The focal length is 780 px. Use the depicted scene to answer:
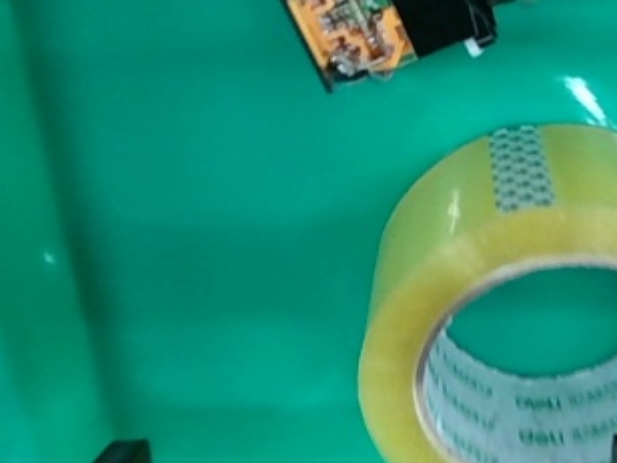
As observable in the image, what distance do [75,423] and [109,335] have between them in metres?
0.03

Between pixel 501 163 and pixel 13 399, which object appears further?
pixel 13 399

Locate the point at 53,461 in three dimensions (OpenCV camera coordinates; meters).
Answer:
(-0.081, 0.074, 0.274)

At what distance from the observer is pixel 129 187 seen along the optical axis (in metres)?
0.24

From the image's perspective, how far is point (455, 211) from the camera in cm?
19.5

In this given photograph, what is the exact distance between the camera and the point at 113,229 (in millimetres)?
252

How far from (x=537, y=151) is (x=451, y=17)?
4.8cm

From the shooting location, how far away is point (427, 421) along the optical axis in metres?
0.22

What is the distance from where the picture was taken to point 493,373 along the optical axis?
0.26 m

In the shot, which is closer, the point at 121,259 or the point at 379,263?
the point at 379,263

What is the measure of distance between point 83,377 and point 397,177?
0.418 ft

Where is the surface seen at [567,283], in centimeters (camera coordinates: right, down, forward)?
(8.3, 1.7, 24.1)

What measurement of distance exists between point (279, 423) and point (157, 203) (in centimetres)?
9.3

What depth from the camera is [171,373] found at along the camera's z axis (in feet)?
0.92

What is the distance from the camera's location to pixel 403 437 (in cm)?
21.6

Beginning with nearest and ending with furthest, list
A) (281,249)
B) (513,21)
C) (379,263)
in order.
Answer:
(513,21) < (379,263) < (281,249)

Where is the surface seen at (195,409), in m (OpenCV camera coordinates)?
(-0.038, 0.061, 0.286)

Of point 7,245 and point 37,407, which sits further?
point 37,407

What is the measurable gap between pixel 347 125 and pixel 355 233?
3.6 centimetres

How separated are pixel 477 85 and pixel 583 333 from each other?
0.10 metres

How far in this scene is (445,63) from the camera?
0.687 ft

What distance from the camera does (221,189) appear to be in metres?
0.24

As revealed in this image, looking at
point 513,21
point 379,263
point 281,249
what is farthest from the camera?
point 281,249
